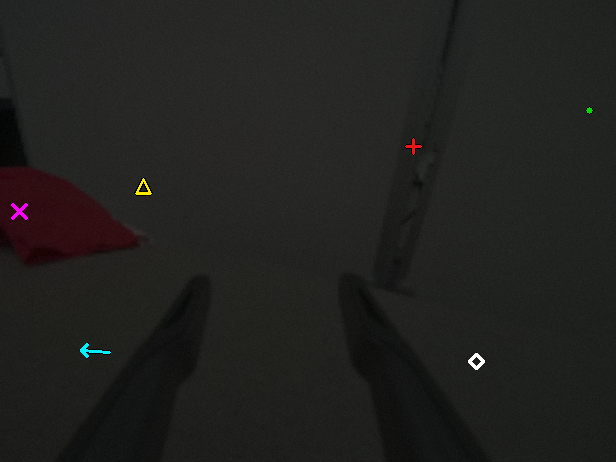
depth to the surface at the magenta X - 0.341 meters
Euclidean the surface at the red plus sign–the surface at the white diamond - 0.396 meters
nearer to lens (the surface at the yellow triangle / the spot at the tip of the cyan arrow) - The spot at the tip of the cyan arrow
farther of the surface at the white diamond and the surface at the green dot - The surface at the green dot
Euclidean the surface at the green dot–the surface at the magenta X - 0.765 meters
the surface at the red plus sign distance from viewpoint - 0.568 meters
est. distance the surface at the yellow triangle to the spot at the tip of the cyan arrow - 0.620 meters
